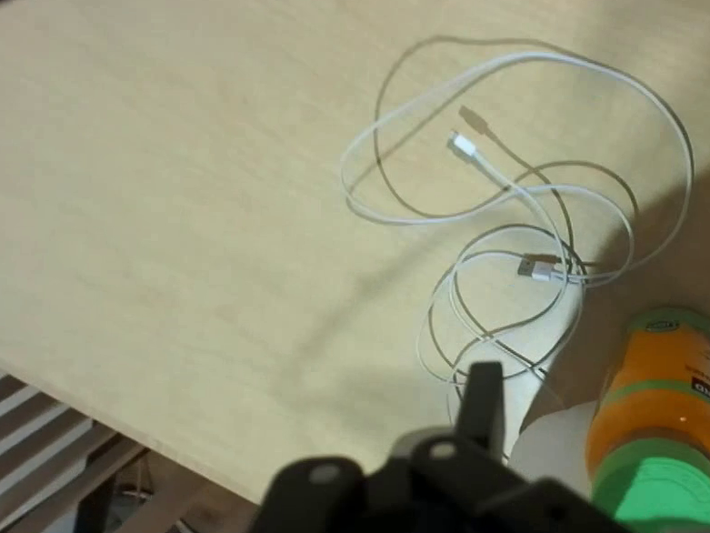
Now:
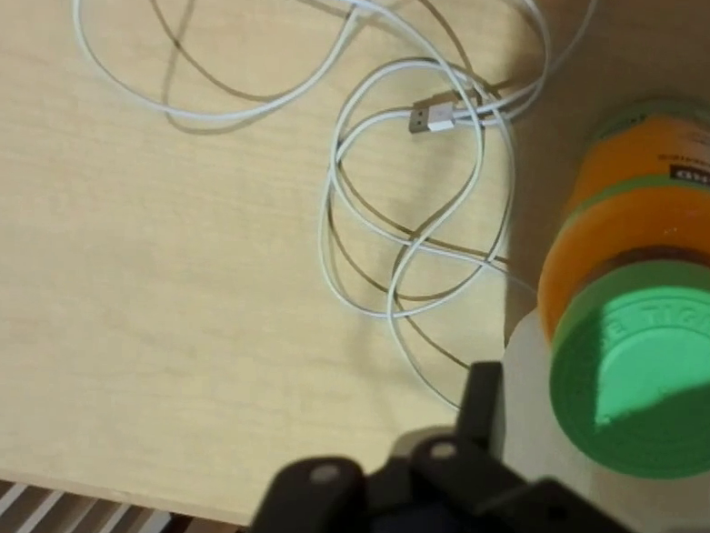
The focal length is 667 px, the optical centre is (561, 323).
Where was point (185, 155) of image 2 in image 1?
[346, 226]
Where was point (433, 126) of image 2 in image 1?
[534, 276]
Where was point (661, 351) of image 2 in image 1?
[664, 493]
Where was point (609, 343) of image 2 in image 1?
[637, 479]
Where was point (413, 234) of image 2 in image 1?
[486, 333]
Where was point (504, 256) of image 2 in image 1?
[545, 369]
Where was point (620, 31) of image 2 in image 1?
[677, 261]
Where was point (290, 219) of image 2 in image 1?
[402, 293]
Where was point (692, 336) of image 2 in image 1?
[683, 490]
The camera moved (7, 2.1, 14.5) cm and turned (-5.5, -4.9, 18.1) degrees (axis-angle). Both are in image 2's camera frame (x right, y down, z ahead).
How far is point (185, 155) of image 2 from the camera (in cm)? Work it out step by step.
Same point in image 1: (346, 226)
Lens distortion: small
Without the rotation = (346, 226) rotated by (5.5, 4.9, -18.1) degrees = (375, 226)
Shift in x = 375 − 185 = 190 px
Pixels from centre = 375 − 561 = -186 px
Depth = (focal length × move right − pixels from centre × move ahead) / shift = (667 × 7 − (-186) × 14.5) / 190 = (4669 − (-2697)) / 190 = 7366 / 190 = 38.8 cm
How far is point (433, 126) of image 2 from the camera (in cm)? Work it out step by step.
Same point in image 1: (534, 276)
Lens distortion: small
Without the rotation = (534, 276) rotated by (5.5, 4.9, -18.1) degrees = (567, 214)
Shift in x = 567 − 433 = 134 px
Pixels from centre = 567 − 561 = 6 px
Depth = (focal length × move right − pixels from centre × move ahead) / shift = (667 × 7 − 6 × 14.5) / 134 = (4669 − 87) / 134 = 4582 / 134 = 34.2 cm
